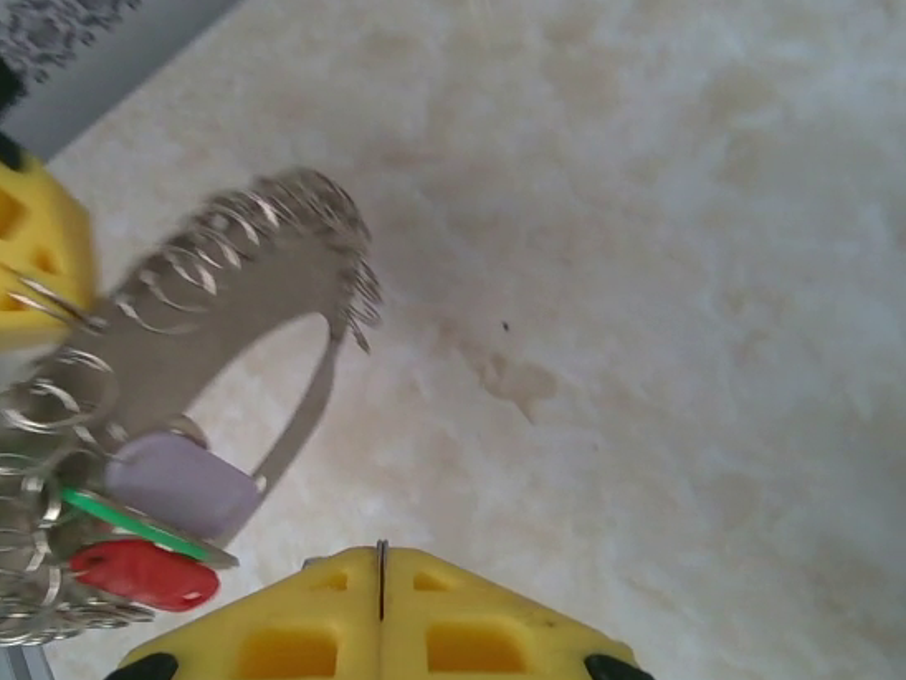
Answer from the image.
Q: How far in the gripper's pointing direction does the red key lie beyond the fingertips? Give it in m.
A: 0.055
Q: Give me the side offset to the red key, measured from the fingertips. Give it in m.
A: left 0.064
